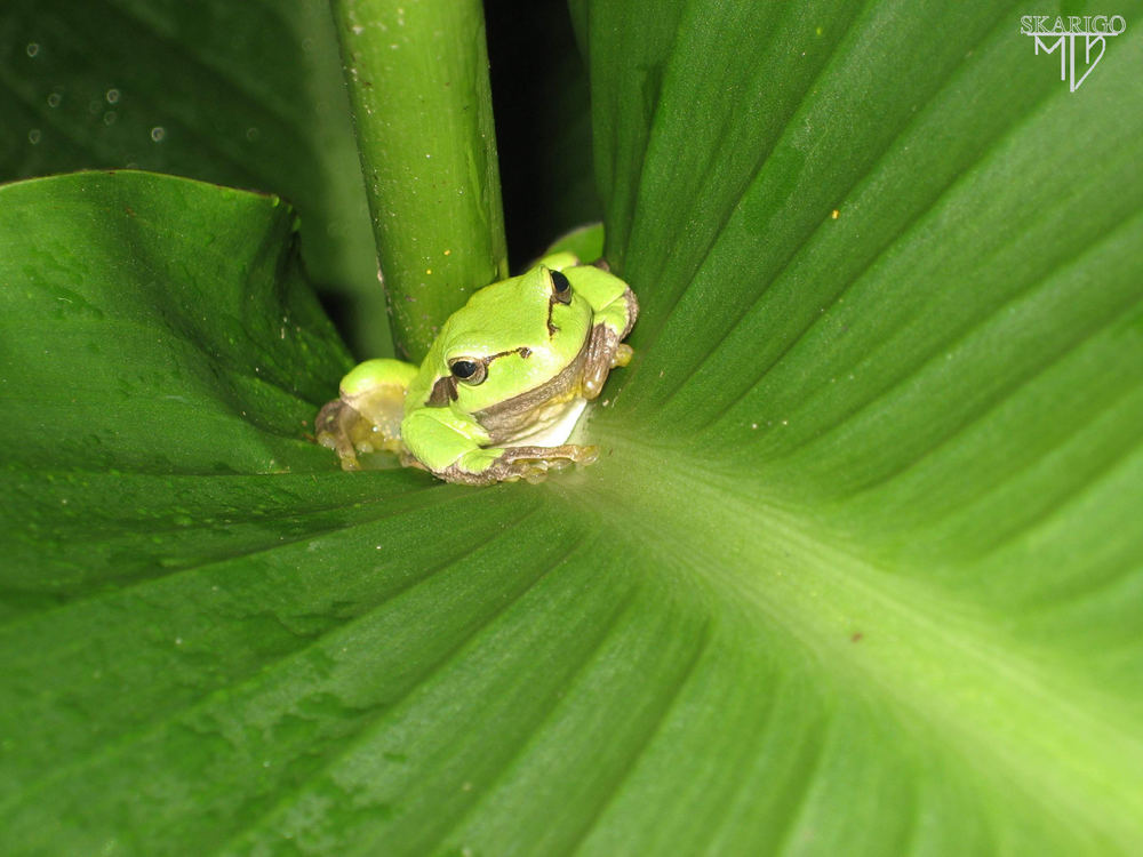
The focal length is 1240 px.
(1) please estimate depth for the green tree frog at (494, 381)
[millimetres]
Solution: approx. 120 millimetres
